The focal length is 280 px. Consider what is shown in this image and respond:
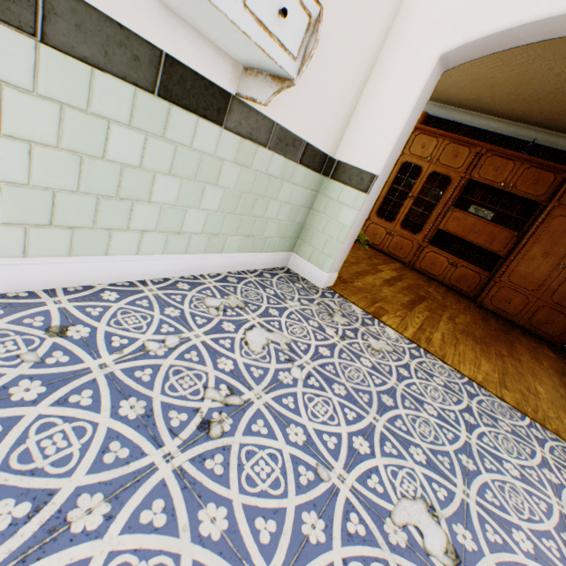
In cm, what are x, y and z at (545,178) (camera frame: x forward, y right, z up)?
(476, 441, 176)

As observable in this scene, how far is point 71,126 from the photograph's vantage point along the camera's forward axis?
108 centimetres

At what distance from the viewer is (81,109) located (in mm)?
1075

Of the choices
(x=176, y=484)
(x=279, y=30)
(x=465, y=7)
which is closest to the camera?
(x=176, y=484)

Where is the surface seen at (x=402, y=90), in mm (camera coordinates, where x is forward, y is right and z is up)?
(2215, 938, 1505)

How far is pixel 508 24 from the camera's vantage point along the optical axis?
1.84m

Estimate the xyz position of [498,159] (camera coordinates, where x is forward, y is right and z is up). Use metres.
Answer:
(5.07, 3.86, 2.21)

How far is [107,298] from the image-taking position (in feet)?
4.66

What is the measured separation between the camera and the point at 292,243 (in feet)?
9.29

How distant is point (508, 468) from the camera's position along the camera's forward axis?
1.49 m

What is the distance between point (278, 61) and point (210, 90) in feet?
1.31

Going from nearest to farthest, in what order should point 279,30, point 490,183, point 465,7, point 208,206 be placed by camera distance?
point 279,30
point 208,206
point 465,7
point 490,183

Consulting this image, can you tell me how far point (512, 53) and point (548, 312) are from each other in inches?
153

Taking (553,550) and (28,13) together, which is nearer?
(28,13)

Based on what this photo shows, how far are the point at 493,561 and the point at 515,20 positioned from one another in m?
2.89

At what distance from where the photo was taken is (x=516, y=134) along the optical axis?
537 cm

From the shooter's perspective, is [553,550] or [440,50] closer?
[553,550]

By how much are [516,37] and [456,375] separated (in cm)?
244

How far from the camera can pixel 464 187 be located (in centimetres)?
560

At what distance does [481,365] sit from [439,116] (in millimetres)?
5679

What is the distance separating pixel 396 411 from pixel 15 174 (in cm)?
200

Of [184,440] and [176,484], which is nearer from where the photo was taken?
[176,484]

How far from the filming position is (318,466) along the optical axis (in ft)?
3.47
